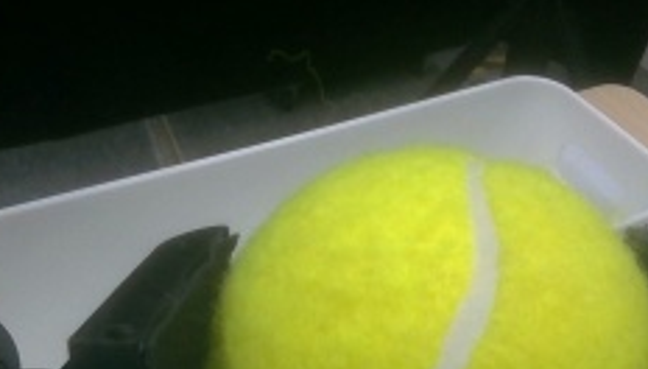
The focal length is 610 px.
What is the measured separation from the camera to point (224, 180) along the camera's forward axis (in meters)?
0.24

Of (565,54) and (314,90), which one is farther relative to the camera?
(314,90)

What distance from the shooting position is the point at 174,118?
149.3cm

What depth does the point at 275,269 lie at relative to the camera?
0.08m

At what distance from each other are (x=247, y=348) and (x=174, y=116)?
1479mm

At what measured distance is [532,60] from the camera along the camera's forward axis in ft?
4.80

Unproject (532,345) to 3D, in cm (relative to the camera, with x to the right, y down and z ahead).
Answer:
(2.3, 1.8, 6.6)

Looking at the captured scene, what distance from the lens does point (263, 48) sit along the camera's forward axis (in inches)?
55.06

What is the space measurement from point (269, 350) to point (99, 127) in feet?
4.51

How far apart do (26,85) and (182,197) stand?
1136mm

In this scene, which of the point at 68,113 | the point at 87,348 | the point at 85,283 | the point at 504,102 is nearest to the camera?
the point at 87,348

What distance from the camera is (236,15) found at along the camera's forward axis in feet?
4.32

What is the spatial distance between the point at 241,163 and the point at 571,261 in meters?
0.18

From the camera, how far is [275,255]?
0.08 metres

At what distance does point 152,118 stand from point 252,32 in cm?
29.7

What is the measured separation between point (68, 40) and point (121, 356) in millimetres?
1266

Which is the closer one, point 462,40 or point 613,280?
point 613,280

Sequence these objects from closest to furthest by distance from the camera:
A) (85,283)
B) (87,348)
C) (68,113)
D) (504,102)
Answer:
1. (87,348)
2. (85,283)
3. (504,102)
4. (68,113)

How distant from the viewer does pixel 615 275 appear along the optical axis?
0.242 feet

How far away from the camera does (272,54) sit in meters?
1.42

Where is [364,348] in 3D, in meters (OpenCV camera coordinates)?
(0.005, 0.019, 0.068)

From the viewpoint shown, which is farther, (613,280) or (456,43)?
(456,43)

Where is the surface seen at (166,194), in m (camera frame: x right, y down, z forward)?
(-0.059, 0.004, 0.237)
